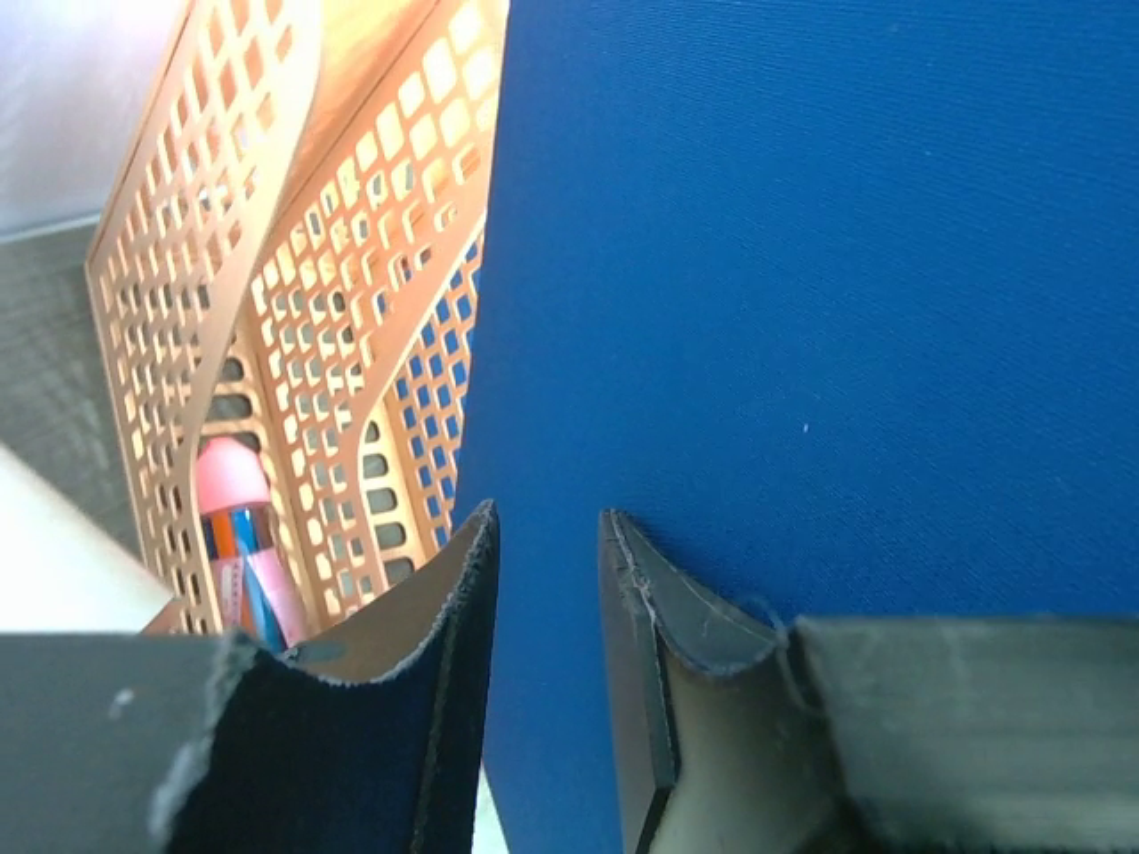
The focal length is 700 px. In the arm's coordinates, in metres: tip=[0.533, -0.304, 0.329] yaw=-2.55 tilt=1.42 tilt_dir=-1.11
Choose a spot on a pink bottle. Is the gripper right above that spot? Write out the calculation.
Pink bottle: at (258, 596)
Going straight down, the gripper lands at: (555, 516)
Offset right in the image ≈ 0.016 m, ignoring height (the point only appears left of the landing spot because of the viewpoint)
Offset up in the image ≈ 0.040 m, ignoring height (the point only appears below the landing spot because of the viewpoint)
Image right, in the arm's axes = (cos(yaw), sin(yaw)) = (cos(-2.55), sin(-2.55)) = (-0.830, -0.558)
Image up, in the arm's axes = (-sin(yaw), cos(yaw)) = (0.558, -0.830)
Move = offset right · image right + offset up · image up = 0.016 · (-0.830, -0.558) + 0.040 · (0.558, -0.830) = (0.009, -0.042) m
New position = tip + move = (0.533, -0.304) + (0.009, -0.042) = (0.542, -0.346) m
Distance to move = √(0.009² + (-0.042)²) = 0.043 m
Lined up (within 0.02 m)? 0.043 ≥ 0.02, so no
